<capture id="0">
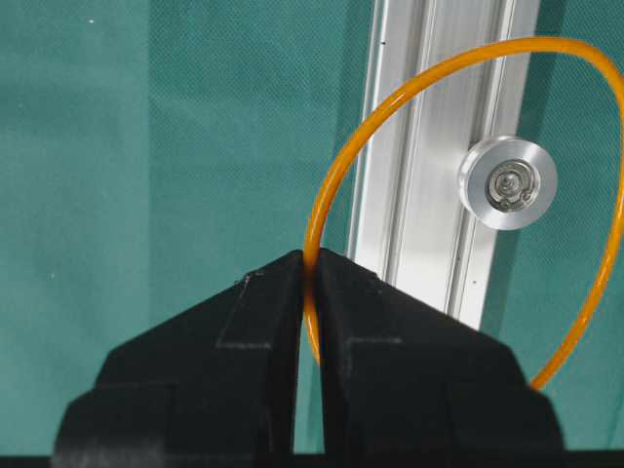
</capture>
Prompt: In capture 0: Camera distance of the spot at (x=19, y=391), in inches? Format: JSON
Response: {"value_in": 12.3}

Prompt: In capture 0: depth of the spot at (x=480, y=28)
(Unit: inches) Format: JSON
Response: {"value_in": 9.4}

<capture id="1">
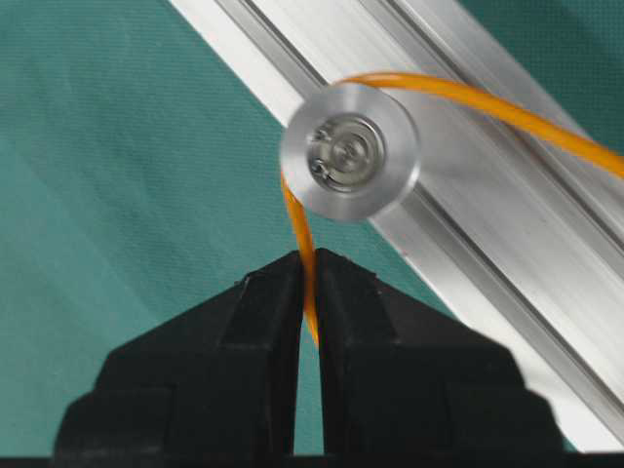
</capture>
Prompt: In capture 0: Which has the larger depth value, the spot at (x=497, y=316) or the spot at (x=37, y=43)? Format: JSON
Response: {"value": "spot at (x=497, y=316)"}

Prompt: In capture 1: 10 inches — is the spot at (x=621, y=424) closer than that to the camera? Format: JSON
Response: {"value": true}

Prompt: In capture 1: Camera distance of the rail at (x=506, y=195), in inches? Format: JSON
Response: {"value_in": 6.9}

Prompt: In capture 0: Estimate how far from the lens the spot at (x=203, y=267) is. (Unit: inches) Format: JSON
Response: {"value_in": 11.6}

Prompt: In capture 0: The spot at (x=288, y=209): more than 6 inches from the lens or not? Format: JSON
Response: {"value": true}

